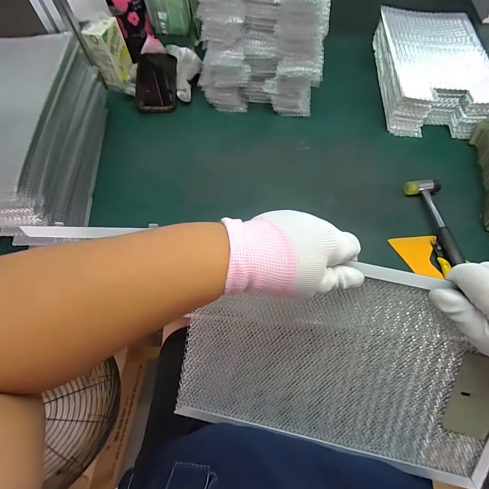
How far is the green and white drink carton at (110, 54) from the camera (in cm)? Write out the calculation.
Edge pixels: (96, 21), (123, 89)
True size ≈ 15.1 cm
Size in the image = √((123 - 96)² + (89 - 21)²) = 73 px
Focal length ≈ 270 px
Depth = focal length · true size / size in the image = 270 · 15.1 / 73 = 55.8 cm
